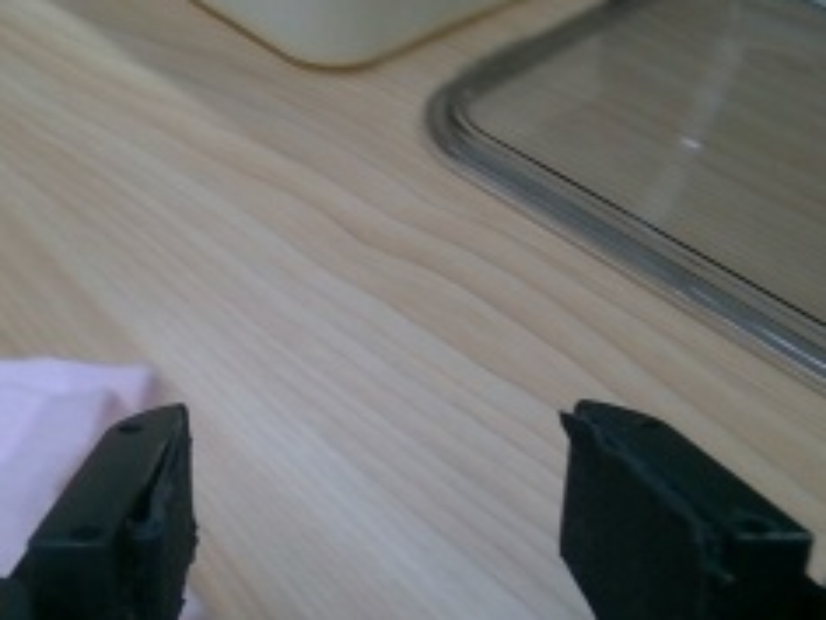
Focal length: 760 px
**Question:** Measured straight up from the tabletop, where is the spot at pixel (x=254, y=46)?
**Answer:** 0.0 centimetres

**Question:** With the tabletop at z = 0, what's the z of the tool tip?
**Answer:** 4.8 centimetres

